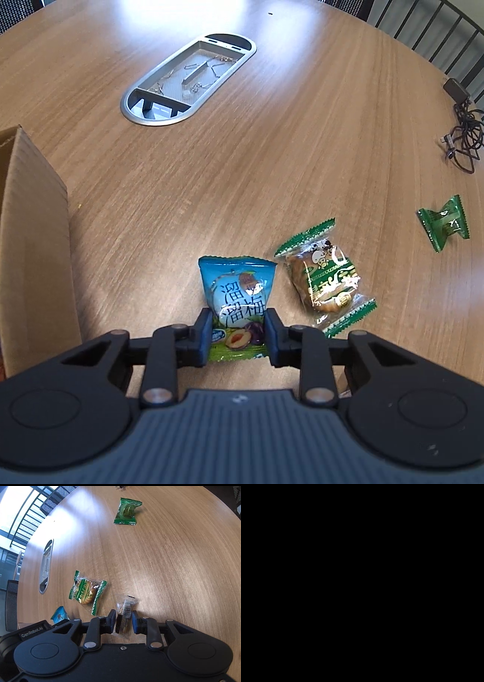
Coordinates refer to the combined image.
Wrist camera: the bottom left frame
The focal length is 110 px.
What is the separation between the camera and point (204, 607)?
124 mm

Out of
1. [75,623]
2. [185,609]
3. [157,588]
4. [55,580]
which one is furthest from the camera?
[55,580]

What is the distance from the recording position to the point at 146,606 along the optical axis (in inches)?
6.39

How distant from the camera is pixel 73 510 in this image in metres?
0.366

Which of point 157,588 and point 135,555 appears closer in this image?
point 157,588

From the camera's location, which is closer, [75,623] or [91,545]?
[75,623]

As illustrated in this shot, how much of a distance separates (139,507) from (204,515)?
14.6 centimetres

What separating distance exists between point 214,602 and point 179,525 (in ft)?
0.462

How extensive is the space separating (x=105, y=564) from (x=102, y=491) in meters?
0.330

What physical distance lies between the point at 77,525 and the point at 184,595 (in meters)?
0.358

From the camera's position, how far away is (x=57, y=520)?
1.414ft

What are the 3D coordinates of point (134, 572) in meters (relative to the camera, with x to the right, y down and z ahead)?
(0.018, -0.022, 0.183)

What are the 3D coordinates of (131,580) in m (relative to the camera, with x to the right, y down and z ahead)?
(0.013, -0.010, 0.182)

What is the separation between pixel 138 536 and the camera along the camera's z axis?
0.639ft

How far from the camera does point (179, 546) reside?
15.7 cm

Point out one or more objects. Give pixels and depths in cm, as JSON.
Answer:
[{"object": "dark green packet", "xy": [127, 511], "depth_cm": 19.2}, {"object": "cookie packet", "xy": [86, 591], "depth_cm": 19.3}, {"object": "barcode", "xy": [125, 614], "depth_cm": 14.1}]

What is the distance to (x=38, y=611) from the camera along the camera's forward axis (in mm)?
318

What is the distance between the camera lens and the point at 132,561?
0.619 feet
